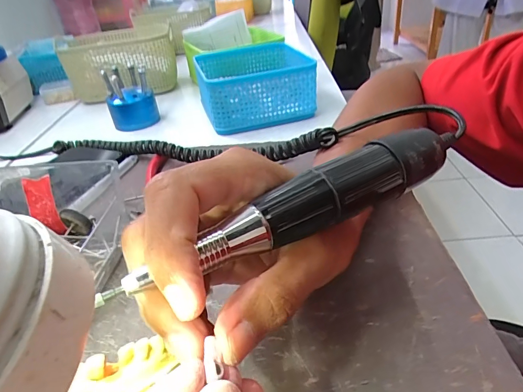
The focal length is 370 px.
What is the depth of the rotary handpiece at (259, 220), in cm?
15.1
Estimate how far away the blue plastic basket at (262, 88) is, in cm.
47.7
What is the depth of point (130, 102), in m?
0.447
